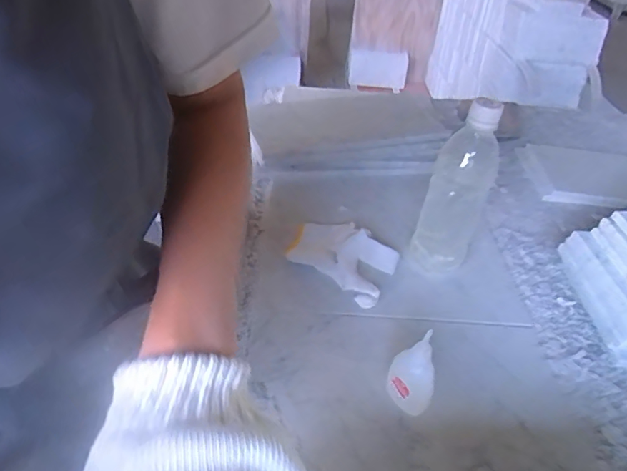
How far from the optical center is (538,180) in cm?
76.3

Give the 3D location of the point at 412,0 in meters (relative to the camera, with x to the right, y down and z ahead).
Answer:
(0.544, -1.286, 2.564)

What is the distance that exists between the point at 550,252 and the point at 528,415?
25.9cm

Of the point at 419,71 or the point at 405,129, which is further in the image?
the point at 419,71

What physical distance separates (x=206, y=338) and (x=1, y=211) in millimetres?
114

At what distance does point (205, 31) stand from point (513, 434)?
0.413m

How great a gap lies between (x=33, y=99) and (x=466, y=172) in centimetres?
43.1

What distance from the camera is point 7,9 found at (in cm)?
14.4

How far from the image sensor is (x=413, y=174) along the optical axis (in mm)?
726

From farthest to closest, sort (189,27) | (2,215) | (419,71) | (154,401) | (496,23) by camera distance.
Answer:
(419,71)
(496,23)
(189,27)
(154,401)
(2,215)

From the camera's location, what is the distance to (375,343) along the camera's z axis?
0.484m

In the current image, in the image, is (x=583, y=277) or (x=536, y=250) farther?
(x=536, y=250)

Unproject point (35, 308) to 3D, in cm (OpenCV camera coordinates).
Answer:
(-11.3, 2.9, 18.7)

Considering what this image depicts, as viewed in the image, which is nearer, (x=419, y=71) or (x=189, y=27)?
(x=189, y=27)

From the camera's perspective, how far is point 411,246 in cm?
57.2

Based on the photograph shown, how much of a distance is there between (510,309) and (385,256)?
6.03 inches

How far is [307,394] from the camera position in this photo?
0.430 m

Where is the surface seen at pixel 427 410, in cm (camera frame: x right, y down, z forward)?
(10.2, 15.6, 41.9)

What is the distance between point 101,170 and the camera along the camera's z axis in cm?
20.0

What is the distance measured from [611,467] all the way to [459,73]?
78.88 inches

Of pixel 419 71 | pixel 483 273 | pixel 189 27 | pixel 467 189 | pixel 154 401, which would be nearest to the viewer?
pixel 154 401

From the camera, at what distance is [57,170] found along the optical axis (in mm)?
178

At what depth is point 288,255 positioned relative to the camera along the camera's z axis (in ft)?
1.859
